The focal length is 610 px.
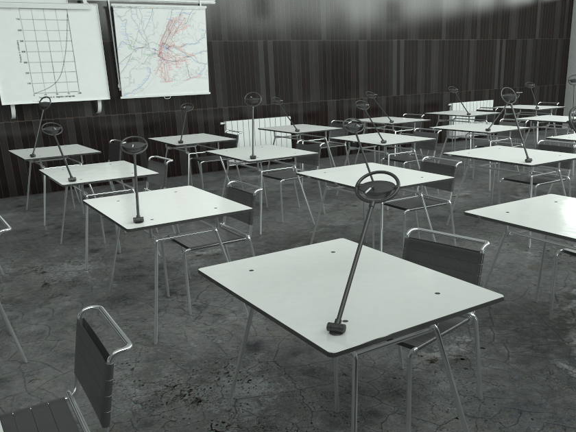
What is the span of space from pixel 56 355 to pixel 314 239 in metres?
2.42

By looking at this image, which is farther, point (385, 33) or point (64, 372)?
point (385, 33)

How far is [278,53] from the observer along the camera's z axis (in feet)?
28.9

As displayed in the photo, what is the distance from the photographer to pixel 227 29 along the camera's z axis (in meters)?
8.33

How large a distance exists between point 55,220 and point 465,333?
4383 millimetres

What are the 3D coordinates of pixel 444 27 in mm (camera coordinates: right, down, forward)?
(2667, -3213, 10320)

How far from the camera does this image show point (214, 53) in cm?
829

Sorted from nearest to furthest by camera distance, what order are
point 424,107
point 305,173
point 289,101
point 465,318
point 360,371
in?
point 465,318 < point 360,371 < point 305,173 < point 289,101 < point 424,107

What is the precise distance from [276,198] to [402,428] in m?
4.47

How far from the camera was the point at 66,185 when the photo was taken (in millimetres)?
4279

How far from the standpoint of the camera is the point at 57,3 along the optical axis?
274 inches

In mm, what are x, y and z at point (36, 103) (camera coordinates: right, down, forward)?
(-2949, -1315, 7264)

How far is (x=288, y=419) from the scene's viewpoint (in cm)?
250

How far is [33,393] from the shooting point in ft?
9.16

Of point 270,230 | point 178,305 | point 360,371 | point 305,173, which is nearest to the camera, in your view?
point 360,371

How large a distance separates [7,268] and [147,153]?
3.66 metres

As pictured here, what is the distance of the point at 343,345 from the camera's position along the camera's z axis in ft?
5.45

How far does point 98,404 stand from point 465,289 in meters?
1.20

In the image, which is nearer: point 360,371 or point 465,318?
point 465,318

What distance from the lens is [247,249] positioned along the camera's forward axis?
4841mm

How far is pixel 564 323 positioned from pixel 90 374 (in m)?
2.56

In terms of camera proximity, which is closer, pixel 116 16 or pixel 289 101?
pixel 116 16

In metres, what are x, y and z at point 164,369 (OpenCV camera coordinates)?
(-0.60, 0.75, 2.96)
